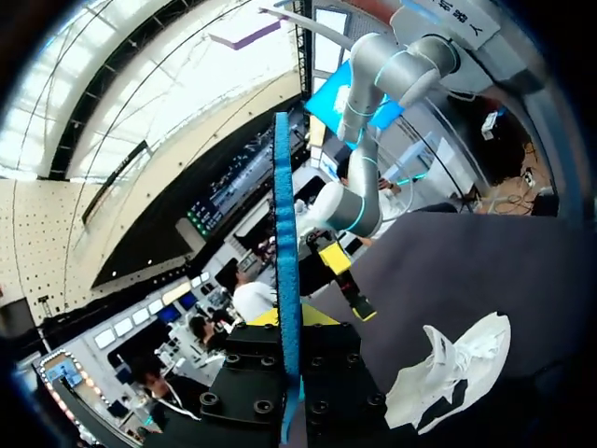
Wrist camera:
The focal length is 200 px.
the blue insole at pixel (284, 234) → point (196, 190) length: 706 centimeters
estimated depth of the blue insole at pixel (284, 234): 7 centimeters
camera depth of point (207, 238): 701 centimeters
